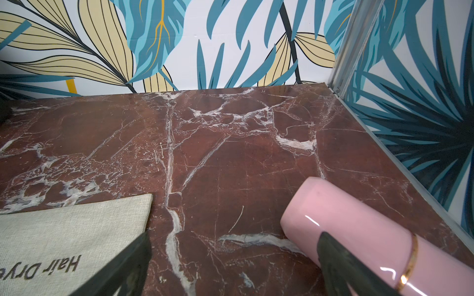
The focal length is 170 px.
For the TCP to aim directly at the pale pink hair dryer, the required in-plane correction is 116 mm to the right and 26 mm down.
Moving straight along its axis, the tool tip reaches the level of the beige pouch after 54 mm.
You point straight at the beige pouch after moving 194 mm to the left and 86 mm down.
